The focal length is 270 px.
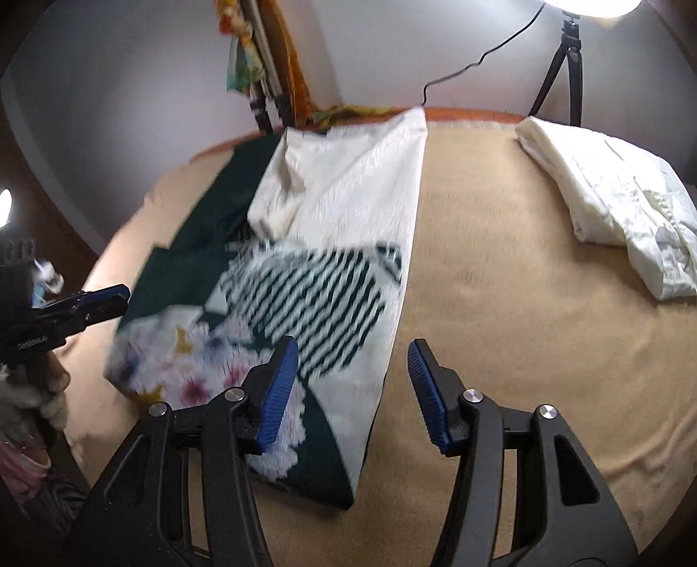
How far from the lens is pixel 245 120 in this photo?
0.47 meters

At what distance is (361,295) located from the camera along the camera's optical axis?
18.0cm

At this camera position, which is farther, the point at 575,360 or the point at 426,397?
the point at 575,360

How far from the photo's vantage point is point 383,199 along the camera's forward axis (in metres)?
0.23

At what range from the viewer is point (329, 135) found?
0.34 m

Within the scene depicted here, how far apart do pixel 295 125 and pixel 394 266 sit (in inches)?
14.06

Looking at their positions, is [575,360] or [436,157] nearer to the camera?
[575,360]

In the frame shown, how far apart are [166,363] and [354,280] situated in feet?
0.58

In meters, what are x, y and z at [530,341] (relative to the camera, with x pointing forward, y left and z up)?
(0.135, -0.109, -0.039)

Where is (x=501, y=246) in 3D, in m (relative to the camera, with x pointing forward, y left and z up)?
(0.179, -0.111, 0.023)

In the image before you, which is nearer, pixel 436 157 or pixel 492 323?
pixel 492 323

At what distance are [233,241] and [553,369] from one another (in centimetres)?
28.3

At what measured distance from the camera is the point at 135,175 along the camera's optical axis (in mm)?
690

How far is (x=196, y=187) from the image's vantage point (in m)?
0.36

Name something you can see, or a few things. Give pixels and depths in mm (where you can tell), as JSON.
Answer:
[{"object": "small white garment", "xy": [348, 192], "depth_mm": 247}, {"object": "tripod", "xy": [575, 80]}, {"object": "beige bed cover", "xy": [501, 305], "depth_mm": 153}]

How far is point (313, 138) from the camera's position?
329 mm

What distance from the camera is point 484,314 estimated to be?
0.15 metres

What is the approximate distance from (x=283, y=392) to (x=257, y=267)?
146 mm
